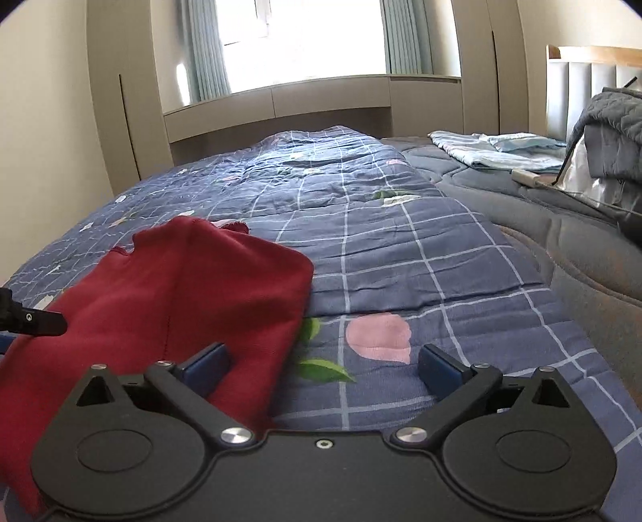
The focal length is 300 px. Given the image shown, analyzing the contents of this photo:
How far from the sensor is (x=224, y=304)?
0.570 ft

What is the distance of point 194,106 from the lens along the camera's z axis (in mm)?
1477

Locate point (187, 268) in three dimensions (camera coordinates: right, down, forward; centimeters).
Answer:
(-9.5, -0.6, 19.1)

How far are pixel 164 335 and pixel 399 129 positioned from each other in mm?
1798

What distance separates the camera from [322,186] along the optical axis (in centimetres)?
46.0

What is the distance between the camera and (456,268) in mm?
223

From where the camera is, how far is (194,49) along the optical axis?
1.568 meters

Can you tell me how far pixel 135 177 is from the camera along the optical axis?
1647 millimetres

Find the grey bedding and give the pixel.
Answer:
[613,132]

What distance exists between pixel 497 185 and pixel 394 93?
1312 millimetres

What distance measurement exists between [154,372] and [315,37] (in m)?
2.410

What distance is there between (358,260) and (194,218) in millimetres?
142

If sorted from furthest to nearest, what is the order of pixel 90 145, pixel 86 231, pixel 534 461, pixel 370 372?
pixel 90 145 > pixel 86 231 > pixel 370 372 > pixel 534 461

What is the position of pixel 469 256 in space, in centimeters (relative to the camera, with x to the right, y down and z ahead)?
(12.1, -1.7, 23.3)

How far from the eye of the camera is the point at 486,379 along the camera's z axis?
0.080 m

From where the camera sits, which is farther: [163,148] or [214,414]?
[163,148]

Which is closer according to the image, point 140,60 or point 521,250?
point 521,250

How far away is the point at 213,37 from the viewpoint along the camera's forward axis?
153.8 centimetres
